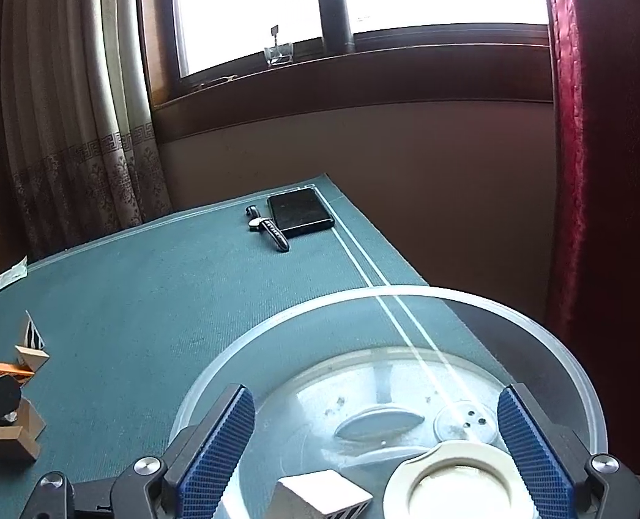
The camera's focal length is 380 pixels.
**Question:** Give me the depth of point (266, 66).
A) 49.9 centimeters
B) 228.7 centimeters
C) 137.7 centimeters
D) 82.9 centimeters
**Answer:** D) 82.9 centimeters

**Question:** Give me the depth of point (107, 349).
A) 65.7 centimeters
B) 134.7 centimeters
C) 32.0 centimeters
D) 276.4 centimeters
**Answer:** C) 32.0 centimeters

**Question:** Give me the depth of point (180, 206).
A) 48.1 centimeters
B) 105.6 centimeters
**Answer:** B) 105.6 centimeters

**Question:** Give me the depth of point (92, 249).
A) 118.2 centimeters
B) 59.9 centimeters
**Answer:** B) 59.9 centimeters

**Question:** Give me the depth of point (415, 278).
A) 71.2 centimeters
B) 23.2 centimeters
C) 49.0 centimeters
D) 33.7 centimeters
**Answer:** D) 33.7 centimeters

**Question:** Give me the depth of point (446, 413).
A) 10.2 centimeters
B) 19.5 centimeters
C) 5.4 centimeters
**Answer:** B) 19.5 centimeters

